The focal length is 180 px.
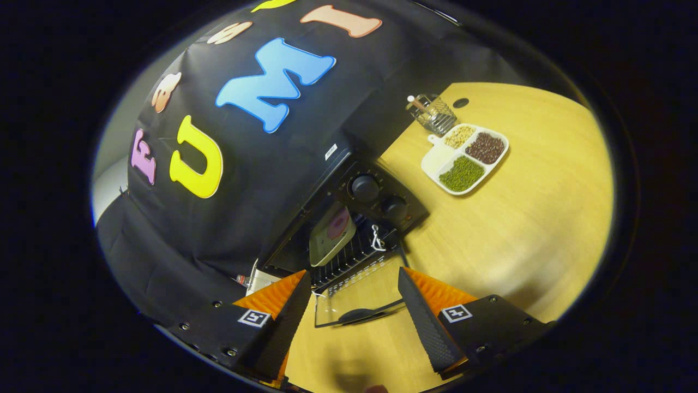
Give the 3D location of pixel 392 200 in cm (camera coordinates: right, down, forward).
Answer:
(6.3, 0.0, 26.0)

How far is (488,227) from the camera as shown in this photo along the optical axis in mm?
190

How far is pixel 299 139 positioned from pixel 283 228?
1.258 feet

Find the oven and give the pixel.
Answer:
(349, 218)

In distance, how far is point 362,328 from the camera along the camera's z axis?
257 millimetres

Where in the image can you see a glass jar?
(433, 114)

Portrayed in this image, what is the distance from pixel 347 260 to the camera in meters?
0.310

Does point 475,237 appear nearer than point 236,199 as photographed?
Yes

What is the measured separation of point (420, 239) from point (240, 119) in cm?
66.4

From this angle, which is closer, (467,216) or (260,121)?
(467,216)

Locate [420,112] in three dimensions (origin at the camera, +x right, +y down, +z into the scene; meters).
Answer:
(0.154, -0.221, 0.316)

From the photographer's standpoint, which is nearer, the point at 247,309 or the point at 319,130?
the point at 247,309

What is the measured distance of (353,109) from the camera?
1.611ft

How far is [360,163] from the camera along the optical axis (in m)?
0.228

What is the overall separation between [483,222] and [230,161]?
75.8 cm

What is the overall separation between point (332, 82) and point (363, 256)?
0.554 meters

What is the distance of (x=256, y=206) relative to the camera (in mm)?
673

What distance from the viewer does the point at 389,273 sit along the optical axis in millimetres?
258

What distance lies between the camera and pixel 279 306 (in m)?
0.084
